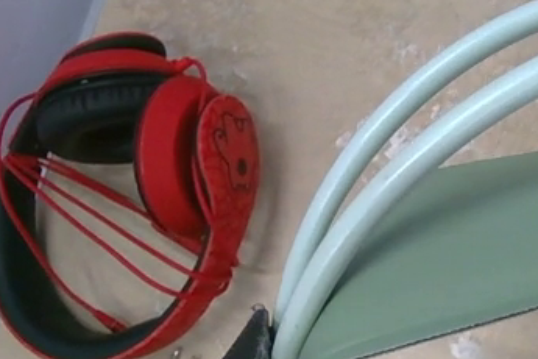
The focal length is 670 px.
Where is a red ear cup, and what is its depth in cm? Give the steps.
Pixel: (169, 120)
Edges: (167, 231), (180, 77)
Apparent size = sqrt((180 - 167)**2 + (231 - 77)**2) = 155 px
Real size ~ 7.9 cm
Depth = focal length * real size / apparent size = 670 * 7.9 / 155 = 34.1 cm
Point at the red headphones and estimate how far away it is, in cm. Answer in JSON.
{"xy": [123, 111], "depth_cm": 34.2}
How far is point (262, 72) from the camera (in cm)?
41.1
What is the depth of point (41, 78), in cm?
46.6
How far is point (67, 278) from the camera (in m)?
0.421
